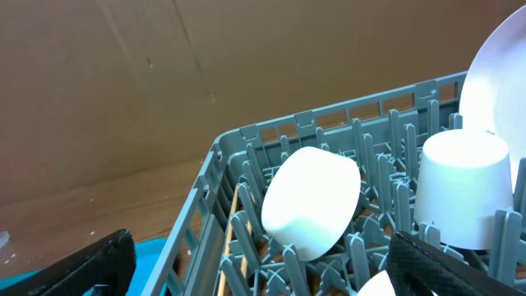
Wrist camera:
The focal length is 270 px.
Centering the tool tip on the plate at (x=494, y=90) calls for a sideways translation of 0.264 m right.
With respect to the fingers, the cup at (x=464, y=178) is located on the right.
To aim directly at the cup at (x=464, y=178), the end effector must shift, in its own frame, down.
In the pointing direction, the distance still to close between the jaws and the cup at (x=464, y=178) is 0.105 m.
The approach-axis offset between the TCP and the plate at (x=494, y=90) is 0.230 m.
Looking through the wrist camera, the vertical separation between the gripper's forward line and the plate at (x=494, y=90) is 0.005 m up.
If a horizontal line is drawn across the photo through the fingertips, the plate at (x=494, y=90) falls above it.
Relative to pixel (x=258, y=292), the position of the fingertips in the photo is higher.
